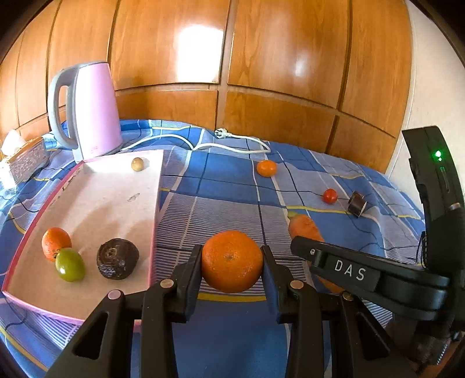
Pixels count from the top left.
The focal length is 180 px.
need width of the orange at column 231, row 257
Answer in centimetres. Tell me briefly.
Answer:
Approximately 3.7 centimeters.
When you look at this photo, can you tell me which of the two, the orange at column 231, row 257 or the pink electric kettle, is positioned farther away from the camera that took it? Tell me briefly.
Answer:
The pink electric kettle is the more distant one.
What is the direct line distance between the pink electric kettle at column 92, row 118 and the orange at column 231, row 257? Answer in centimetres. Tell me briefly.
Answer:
I'd say 40.7 centimeters.
